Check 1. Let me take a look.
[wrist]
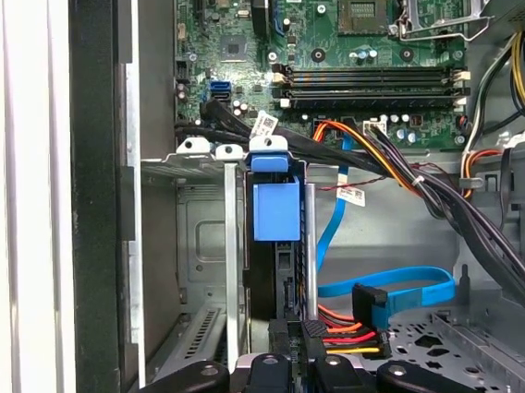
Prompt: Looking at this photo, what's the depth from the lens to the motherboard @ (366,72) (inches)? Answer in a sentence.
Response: The motherboard @ (366,72) is at a depth of 12 inches.

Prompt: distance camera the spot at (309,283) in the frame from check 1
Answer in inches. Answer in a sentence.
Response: The camera depth at the spot at (309,283) in the frame from check 1 is 7 inches.

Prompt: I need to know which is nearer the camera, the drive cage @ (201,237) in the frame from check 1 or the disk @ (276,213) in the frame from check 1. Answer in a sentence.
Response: Weighing the drive cage @ (201,237) in the frame from check 1 against the disk @ (276,213) in the frame from check 1 for camera distance, the nearer is the disk.

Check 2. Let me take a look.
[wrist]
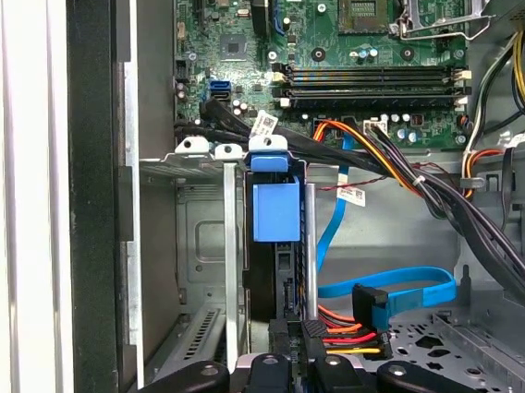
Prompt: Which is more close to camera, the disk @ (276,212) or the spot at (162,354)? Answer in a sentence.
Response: Comparing how far the disk @ (276,212) and the spot at (162,354) are from the camera, the nearer is the disk @ (276,212).

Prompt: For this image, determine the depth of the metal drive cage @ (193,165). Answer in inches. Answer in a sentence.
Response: In this image, the depth of the metal drive cage @ (193,165) is roughly 7 inches.

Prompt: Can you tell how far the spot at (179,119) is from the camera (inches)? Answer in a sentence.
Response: Seen from the camera, the spot at (179,119) lies at a depth of 12 inches.

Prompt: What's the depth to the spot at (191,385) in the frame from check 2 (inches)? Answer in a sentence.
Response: From the lens, the spot at (191,385) in the frame from check 2 is about 4 inches away.

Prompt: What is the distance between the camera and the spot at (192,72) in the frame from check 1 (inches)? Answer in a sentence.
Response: The distance from the camera to the spot at (192,72) in the frame from check 1 is 12 inches.

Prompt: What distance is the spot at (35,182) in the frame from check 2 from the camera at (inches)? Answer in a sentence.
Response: The range from the camera to the spot at (35,182) in the frame from check 2 is 13 inches.

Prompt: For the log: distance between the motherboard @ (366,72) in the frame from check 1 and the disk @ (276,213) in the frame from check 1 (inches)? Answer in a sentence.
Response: A string stretched from the motherboard @ (366,72) in the frame from check 1 to the disk @ (276,213) in the frame from check 1 would measure 8 inches.

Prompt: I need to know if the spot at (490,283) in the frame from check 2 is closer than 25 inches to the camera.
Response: yes

